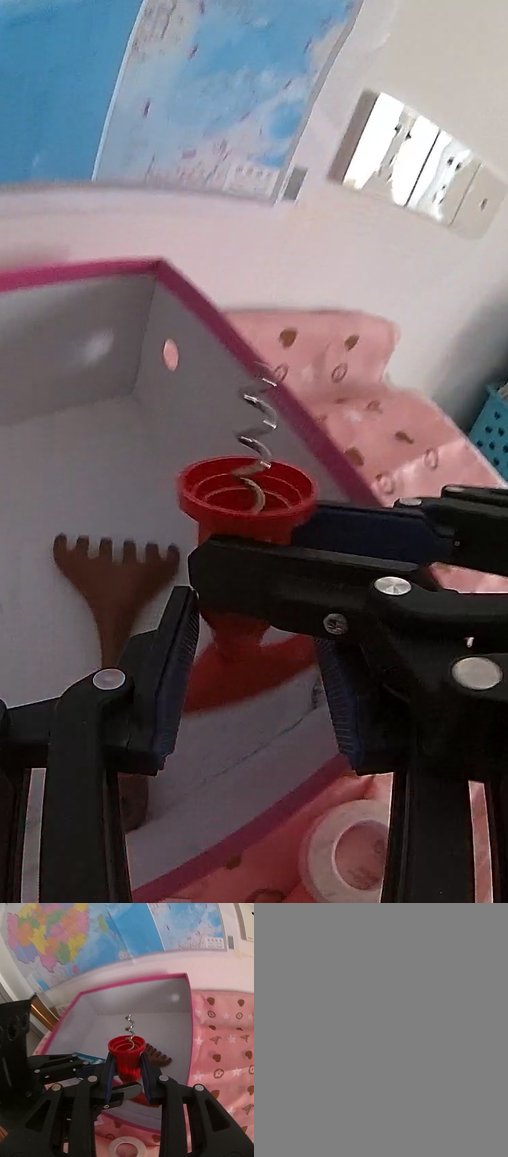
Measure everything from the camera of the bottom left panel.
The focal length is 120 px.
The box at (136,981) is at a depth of 24.0cm.
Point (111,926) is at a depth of 18.1cm.
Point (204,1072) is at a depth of 16.9cm.
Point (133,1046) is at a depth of 12.0cm.
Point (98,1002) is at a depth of 33.9cm.
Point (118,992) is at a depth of 28.3cm.
